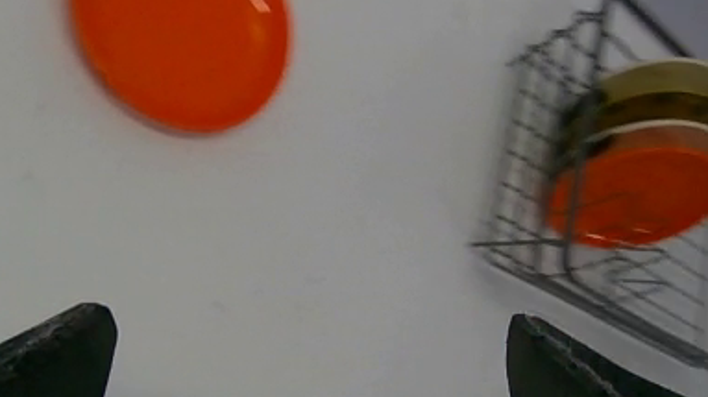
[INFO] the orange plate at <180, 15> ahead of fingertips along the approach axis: 32.1 cm
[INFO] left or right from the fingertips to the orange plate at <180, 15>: Left
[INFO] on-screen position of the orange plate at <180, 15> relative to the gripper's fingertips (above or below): Above
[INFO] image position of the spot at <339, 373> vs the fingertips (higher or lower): Lower
